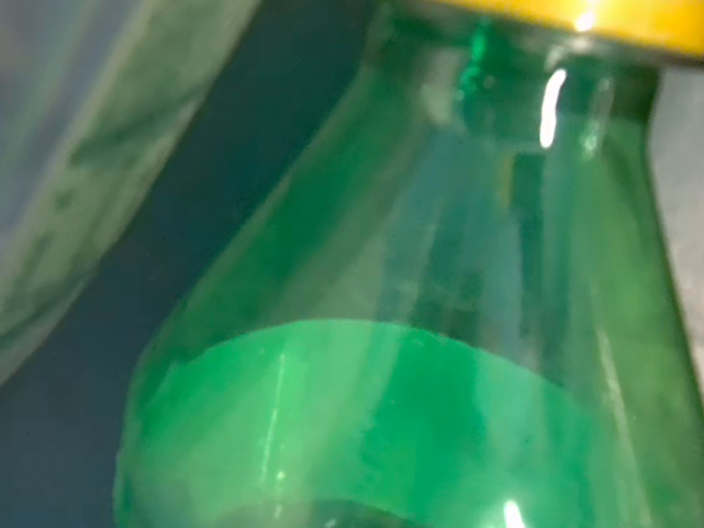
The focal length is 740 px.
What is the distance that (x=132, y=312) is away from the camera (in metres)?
0.117

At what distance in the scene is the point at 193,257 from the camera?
11.2cm

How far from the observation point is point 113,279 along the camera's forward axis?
11.6 centimetres

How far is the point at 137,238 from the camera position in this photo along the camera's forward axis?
0.113m

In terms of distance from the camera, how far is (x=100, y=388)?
0.123 m
